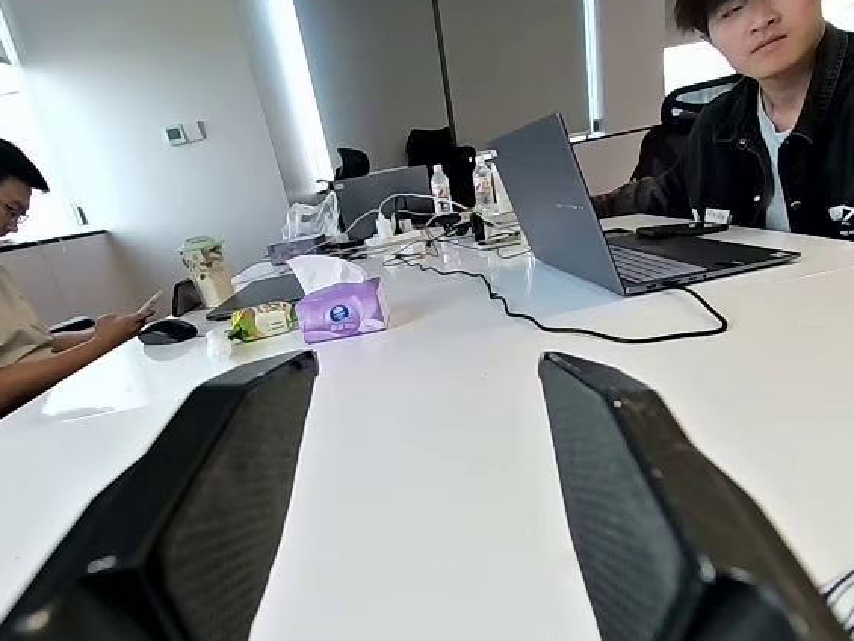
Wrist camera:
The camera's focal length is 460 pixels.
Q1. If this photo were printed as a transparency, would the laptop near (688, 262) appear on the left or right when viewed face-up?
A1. right

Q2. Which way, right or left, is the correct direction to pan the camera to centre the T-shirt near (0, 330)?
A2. left

